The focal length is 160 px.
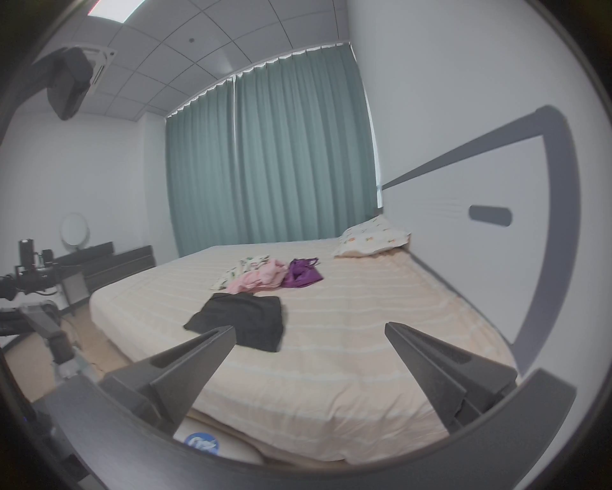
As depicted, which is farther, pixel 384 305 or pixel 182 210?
pixel 182 210

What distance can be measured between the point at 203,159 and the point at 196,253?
149.5 centimetres

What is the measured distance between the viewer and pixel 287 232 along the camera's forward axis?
2.058 m

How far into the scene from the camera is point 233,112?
71.08 inches

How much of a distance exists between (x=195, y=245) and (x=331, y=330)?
281.7 cm

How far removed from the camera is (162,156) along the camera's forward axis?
85.35 inches

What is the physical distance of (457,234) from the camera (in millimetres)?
398

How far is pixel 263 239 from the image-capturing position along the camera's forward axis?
2.155 metres

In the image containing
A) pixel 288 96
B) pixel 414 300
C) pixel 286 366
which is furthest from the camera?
pixel 288 96

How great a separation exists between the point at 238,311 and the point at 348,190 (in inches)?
67.31

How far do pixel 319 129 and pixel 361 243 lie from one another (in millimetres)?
1523

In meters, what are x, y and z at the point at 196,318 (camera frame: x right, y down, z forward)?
(-0.347, 0.232, 0.441)

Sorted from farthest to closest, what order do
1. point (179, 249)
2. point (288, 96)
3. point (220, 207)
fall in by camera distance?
point (179, 249)
point (220, 207)
point (288, 96)

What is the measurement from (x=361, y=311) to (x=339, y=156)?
69.07 inches

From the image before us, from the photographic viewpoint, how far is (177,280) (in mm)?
843

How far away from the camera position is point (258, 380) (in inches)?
10.50

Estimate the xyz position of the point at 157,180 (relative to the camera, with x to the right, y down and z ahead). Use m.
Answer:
(-2.551, -1.128, 2.147)

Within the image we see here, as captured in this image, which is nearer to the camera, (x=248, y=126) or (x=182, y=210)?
(x=248, y=126)

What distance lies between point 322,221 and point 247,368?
1.761 m

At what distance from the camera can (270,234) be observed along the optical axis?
2118 millimetres

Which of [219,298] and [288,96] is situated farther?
[288,96]

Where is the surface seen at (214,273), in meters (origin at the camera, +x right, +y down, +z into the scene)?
(-0.549, 0.169, 0.915)

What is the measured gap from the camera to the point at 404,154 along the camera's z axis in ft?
2.583
